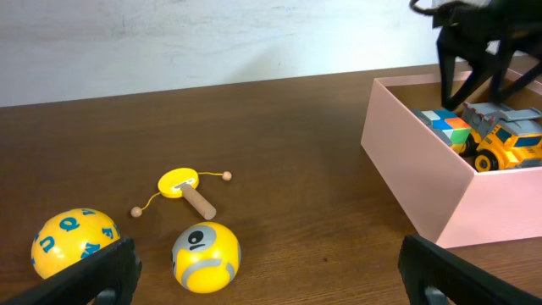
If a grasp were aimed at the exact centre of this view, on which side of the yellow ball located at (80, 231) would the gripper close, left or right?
right

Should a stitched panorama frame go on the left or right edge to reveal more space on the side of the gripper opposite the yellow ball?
right

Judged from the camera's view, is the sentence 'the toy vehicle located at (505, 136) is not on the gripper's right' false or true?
false

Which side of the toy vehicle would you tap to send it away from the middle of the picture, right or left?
left

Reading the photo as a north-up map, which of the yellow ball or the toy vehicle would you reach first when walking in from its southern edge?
the yellow ball

